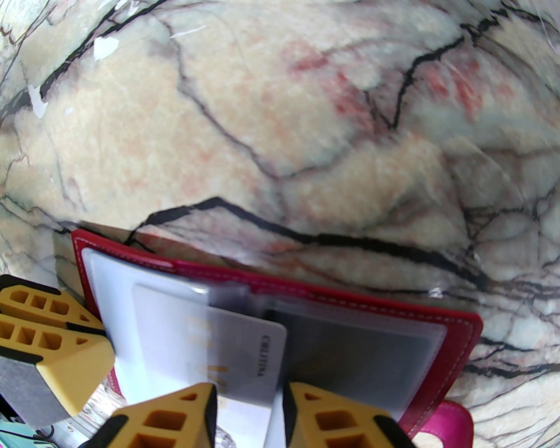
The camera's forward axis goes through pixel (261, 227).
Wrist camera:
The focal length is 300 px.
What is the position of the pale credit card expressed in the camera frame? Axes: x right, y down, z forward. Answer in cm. (-2.1, 4.0, 9.4)
